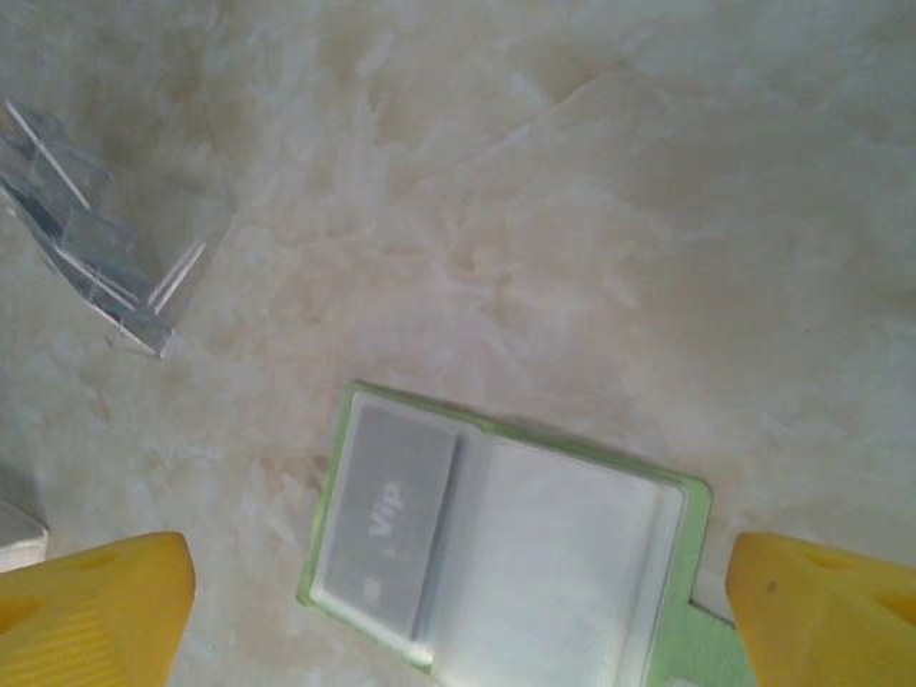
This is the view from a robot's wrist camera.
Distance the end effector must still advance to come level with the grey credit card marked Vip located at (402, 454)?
Still 4.9 inches.

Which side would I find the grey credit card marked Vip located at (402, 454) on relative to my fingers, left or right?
Left, that's it.

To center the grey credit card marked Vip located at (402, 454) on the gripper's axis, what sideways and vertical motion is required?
Go 0.9 inches left and 2.8 inches down.

